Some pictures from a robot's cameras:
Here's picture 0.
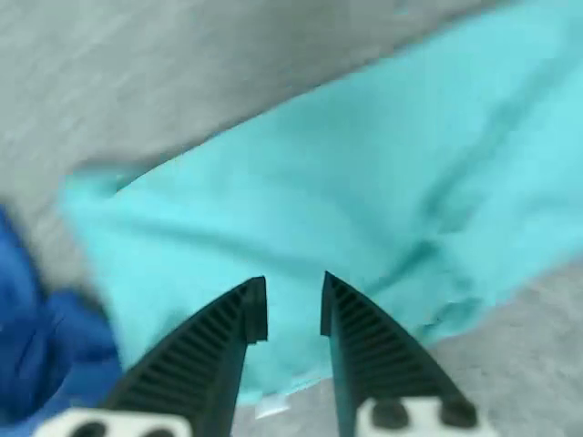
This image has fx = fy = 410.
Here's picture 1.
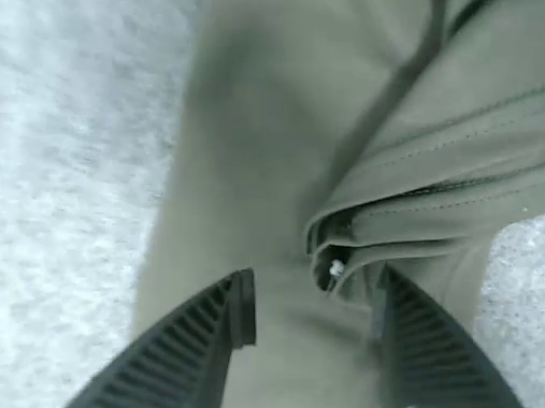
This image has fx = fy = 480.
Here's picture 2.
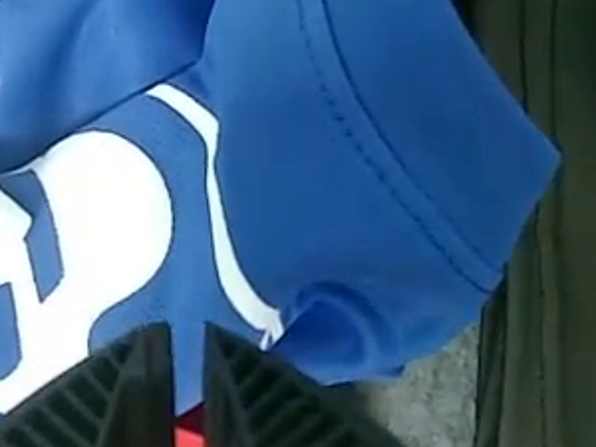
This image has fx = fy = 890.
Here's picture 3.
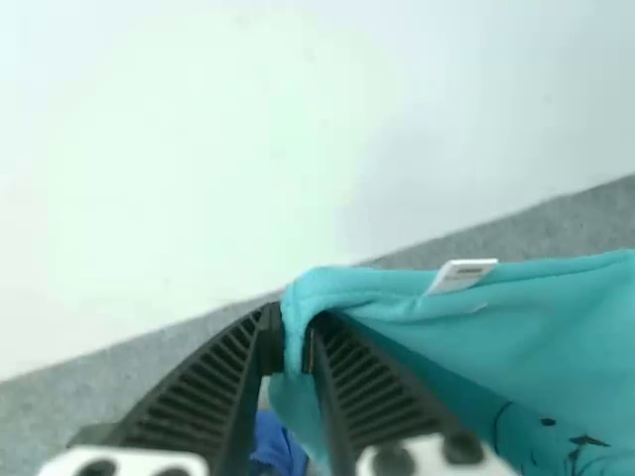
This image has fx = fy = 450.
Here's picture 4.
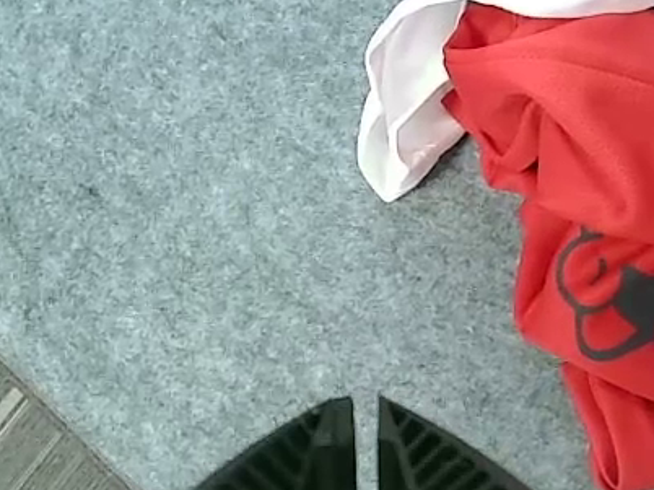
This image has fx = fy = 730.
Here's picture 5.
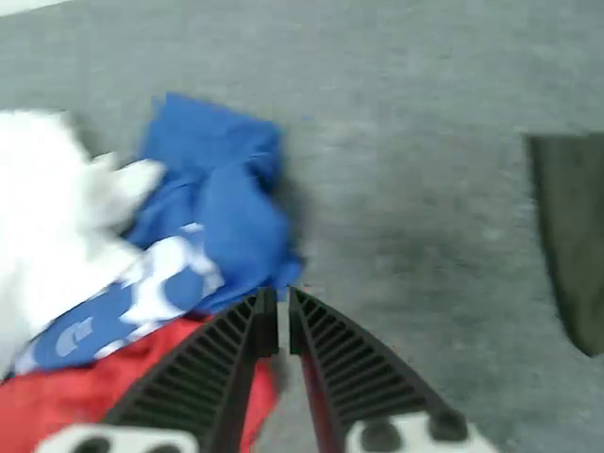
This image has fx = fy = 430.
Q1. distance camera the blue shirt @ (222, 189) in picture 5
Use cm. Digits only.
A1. 26.5

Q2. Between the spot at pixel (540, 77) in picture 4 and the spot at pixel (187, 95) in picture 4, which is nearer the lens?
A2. spot at pixel (540, 77) in picture 4

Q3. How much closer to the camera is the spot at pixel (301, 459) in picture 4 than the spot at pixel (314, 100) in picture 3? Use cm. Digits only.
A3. 31.8

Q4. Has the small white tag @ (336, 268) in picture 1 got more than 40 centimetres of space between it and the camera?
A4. No

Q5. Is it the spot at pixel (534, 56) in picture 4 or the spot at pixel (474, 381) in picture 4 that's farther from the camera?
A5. spot at pixel (474, 381) in picture 4

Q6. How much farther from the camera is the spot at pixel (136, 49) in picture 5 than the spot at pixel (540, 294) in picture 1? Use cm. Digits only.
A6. 20.3

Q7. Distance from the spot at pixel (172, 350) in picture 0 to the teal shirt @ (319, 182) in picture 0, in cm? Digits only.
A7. 13.2

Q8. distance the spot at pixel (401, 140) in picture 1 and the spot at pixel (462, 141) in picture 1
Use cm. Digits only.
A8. 1.8

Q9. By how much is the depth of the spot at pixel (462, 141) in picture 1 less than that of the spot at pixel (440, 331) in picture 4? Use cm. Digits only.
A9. 11.8

